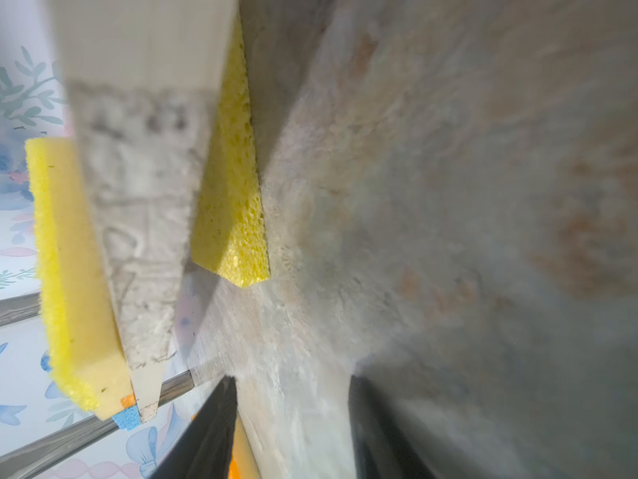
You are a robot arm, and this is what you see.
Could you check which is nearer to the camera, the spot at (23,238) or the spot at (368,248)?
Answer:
The spot at (368,248).
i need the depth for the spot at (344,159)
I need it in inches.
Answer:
About 3.3 in.
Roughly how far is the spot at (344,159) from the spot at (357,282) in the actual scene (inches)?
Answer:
About 1.5 in.
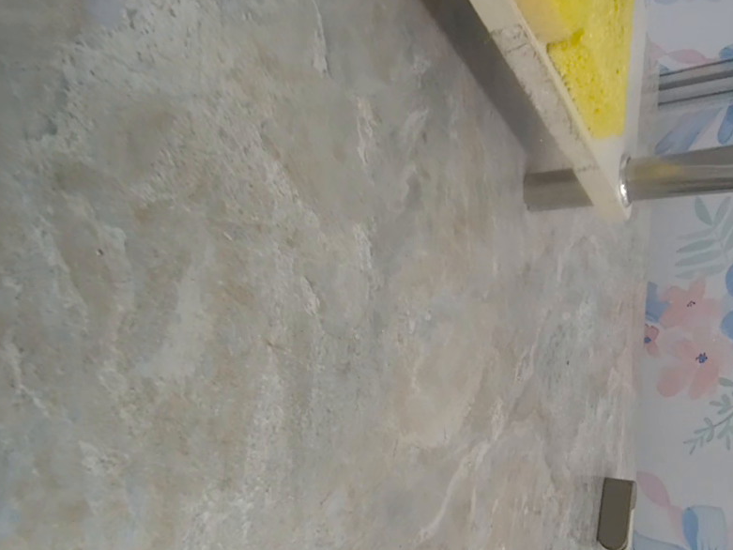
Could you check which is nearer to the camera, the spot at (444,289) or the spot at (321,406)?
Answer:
The spot at (321,406).
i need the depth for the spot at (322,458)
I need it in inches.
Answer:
About 9.9 in.
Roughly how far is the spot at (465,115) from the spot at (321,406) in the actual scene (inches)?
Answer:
About 7.4 in.
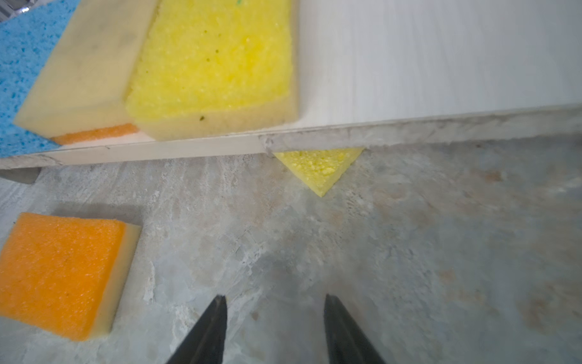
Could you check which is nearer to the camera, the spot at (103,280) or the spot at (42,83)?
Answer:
The spot at (42,83).
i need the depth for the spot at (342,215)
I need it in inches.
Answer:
About 5.3 in.
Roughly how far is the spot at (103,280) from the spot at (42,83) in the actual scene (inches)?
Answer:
About 4.5 in.
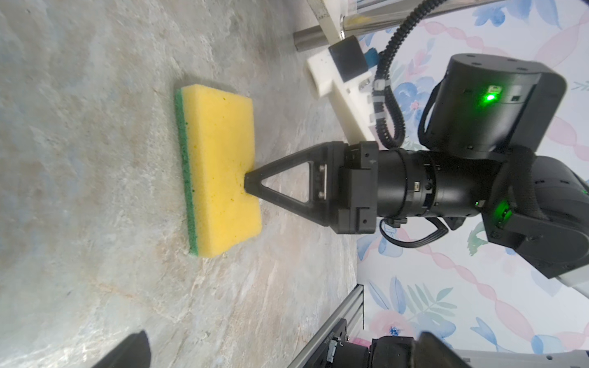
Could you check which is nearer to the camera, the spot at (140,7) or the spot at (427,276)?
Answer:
The spot at (140,7).
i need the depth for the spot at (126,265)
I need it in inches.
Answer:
About 6.3 in.
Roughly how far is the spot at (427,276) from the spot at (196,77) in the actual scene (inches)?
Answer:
About 27.7 in.
